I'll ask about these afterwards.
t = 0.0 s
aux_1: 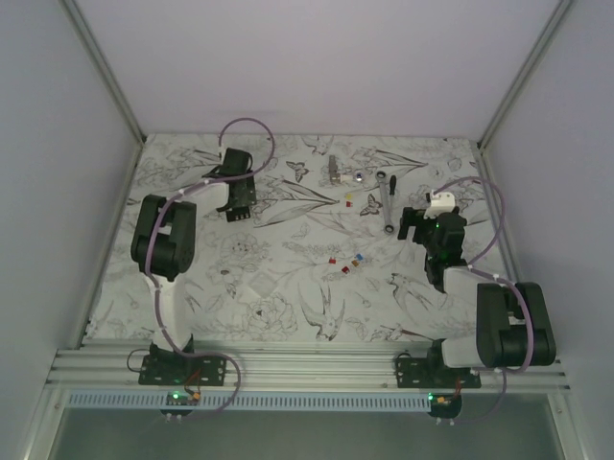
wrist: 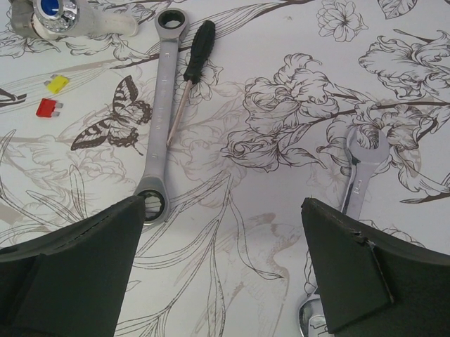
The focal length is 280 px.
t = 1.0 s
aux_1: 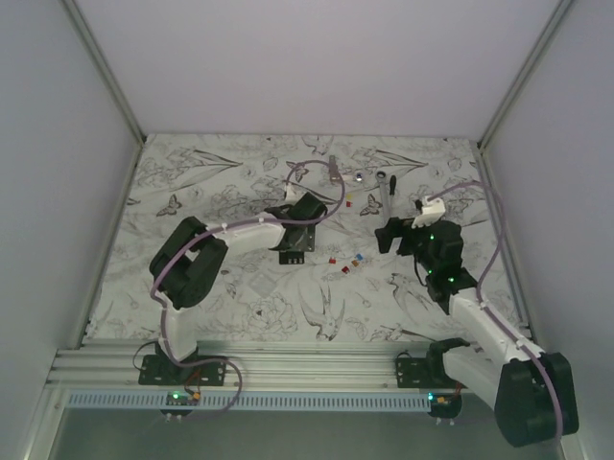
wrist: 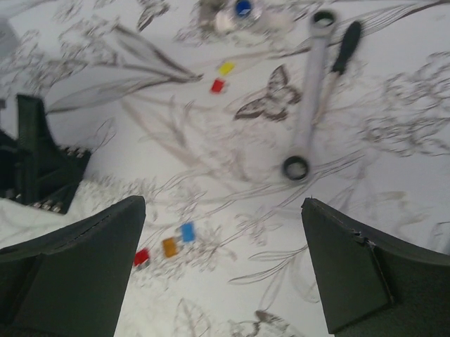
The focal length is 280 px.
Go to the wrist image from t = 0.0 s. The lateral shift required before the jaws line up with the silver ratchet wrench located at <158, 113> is 5.8 cm left.
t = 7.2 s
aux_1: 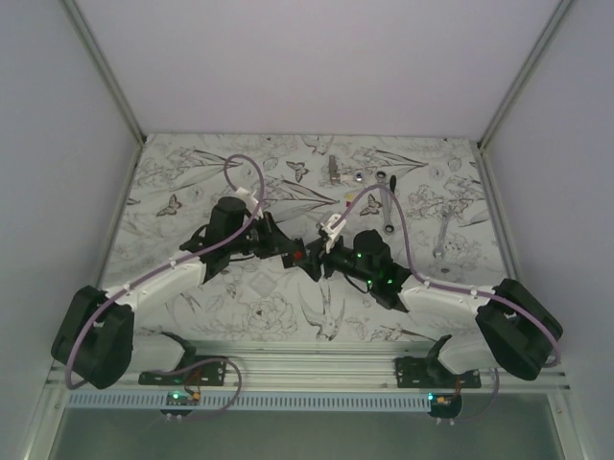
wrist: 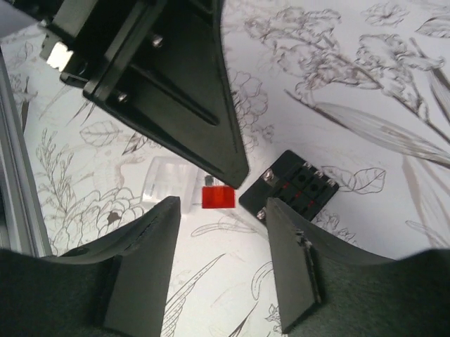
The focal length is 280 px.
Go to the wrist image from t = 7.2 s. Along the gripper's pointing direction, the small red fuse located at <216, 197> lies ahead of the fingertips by 0.5 cm.
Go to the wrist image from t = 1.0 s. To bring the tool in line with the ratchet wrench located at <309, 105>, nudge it right.
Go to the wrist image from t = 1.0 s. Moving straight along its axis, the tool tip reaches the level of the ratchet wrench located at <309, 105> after 16.7 cm.
